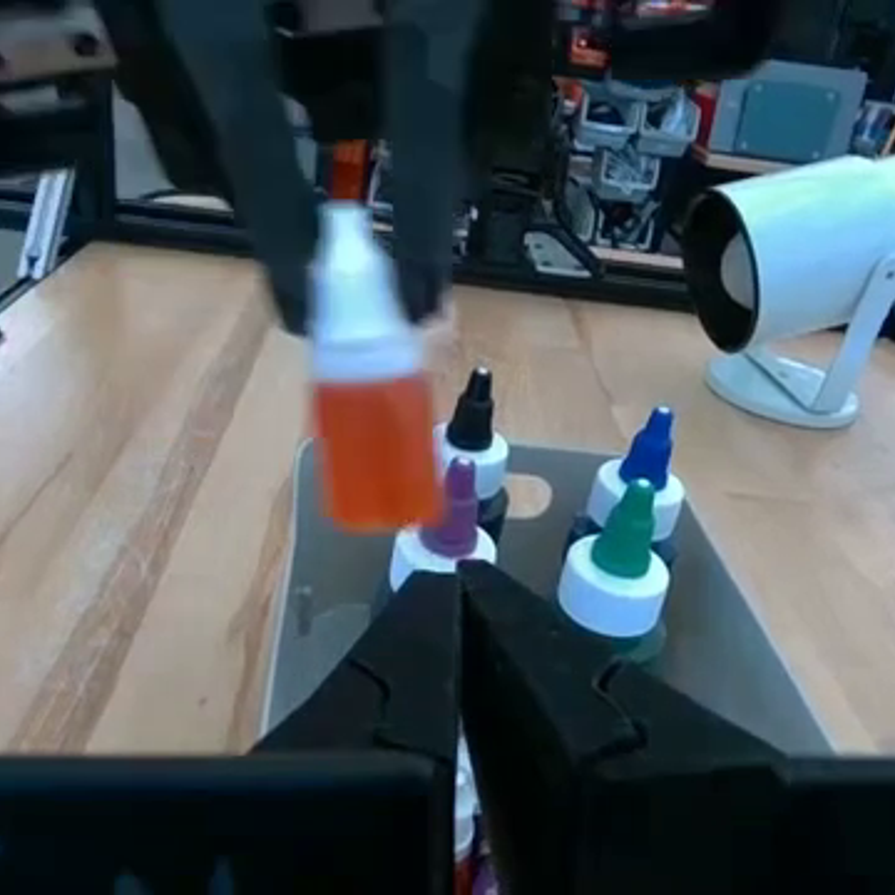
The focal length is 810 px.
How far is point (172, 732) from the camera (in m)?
0.27
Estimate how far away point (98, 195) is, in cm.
68.0
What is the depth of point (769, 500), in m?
0.44
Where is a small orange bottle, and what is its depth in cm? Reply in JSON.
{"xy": [369, 384], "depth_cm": 11.8}
